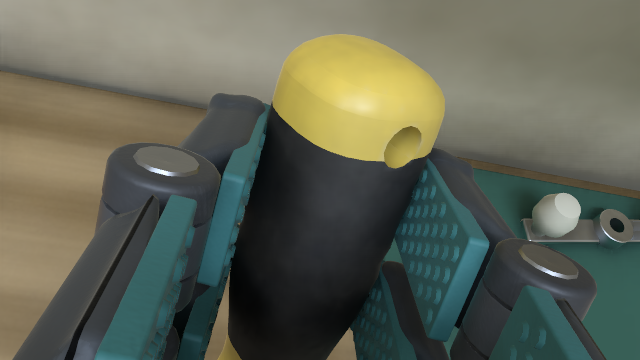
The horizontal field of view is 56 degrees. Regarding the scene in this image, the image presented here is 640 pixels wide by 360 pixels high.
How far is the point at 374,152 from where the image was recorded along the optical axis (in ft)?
0.365

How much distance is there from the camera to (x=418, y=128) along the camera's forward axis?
11.4cm

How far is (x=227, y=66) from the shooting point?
0.298m

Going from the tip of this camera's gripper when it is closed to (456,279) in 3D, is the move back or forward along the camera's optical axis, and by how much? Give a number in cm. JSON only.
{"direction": "back", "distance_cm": 3.0}

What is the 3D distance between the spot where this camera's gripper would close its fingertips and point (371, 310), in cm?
2.0

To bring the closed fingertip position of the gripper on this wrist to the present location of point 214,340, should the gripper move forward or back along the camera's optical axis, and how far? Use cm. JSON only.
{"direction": "forward", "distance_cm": 13.6}

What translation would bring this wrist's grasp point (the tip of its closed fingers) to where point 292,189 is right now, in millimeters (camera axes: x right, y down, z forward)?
(-4, -15, -11)

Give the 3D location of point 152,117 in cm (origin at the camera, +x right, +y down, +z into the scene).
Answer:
(-8.6, -3.2, 31.3)

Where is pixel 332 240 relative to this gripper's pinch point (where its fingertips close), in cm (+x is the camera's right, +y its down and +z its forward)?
(0.4, -0.5, -0.8)

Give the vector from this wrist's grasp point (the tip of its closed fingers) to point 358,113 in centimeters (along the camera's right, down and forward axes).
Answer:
(0.8, -2.8, -2.1)

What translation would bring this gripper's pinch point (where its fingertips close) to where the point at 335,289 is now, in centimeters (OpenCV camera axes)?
(0.4, 0.6, 0.0)

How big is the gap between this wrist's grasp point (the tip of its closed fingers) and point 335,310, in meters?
0.014

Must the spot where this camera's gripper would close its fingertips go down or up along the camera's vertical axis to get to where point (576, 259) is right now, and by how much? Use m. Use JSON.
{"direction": "down", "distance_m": 0.025}

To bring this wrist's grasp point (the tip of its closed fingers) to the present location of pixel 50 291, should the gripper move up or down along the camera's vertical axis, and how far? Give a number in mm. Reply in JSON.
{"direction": "down", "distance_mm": 31}

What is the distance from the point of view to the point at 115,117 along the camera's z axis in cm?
30.8

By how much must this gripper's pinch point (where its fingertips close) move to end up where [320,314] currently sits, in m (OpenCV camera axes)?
(0.001, 0.012, 0.003)

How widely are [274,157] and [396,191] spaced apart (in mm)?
25

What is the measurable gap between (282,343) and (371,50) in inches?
2.59

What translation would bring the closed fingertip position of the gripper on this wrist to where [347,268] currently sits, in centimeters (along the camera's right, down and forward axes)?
(0.7, 0.2, -0.2)

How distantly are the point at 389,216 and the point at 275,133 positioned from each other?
29mm
